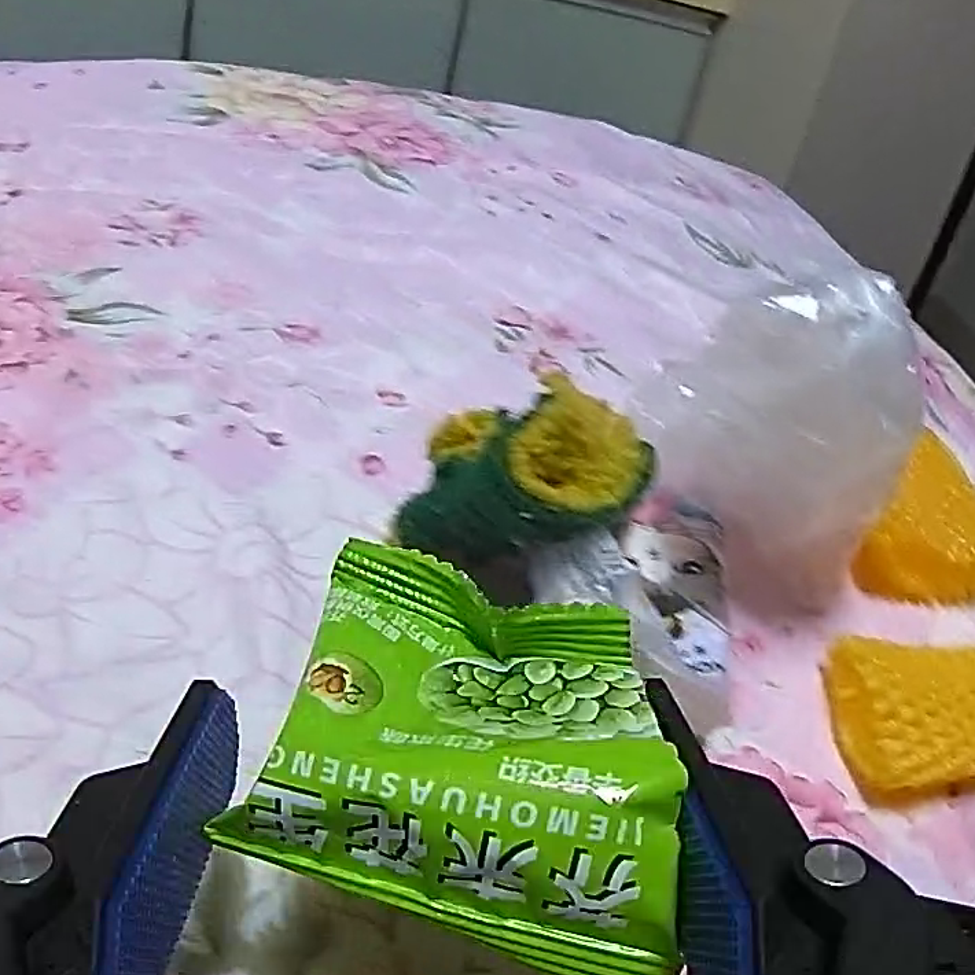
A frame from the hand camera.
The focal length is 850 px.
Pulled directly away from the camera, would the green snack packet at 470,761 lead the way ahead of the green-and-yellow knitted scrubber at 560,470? No
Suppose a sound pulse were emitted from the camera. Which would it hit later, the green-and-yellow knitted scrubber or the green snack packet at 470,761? The green-and-yellow knitted scrubber
